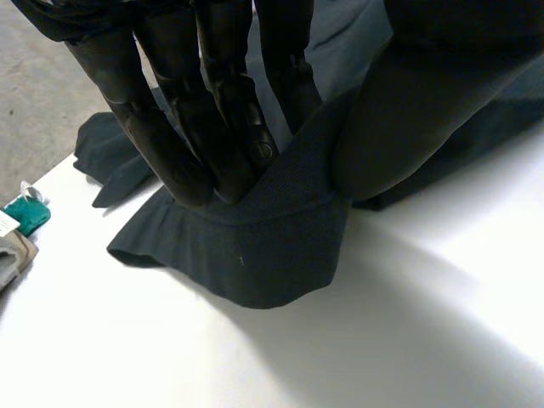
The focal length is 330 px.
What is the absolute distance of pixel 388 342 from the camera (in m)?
0.15

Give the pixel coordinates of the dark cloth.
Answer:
(255, 246)

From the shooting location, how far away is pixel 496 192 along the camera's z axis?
181 millimetres

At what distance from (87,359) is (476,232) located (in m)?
0.25

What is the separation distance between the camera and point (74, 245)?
0.33 meters

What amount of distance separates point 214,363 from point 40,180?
0.55m

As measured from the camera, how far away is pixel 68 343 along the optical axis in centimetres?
23.2

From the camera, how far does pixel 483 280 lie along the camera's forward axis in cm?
15.4

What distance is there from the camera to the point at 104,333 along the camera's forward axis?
226 mm

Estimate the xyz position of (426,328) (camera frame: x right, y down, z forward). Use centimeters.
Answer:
(6.9, 5.5, 14.9)

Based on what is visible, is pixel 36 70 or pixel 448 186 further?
pixel 36 70

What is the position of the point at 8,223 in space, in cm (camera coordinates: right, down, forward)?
(-27.7, 1.7, 34.7)

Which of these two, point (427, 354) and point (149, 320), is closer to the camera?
point (427, 354)

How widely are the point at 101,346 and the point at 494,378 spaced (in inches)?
8.67

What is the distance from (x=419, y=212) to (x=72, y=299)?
26.4 centimetres

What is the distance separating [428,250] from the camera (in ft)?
0.57

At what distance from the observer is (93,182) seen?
1.432 feet

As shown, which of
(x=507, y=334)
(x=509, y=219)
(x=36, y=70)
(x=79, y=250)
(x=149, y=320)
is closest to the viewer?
(x=507, y=334)
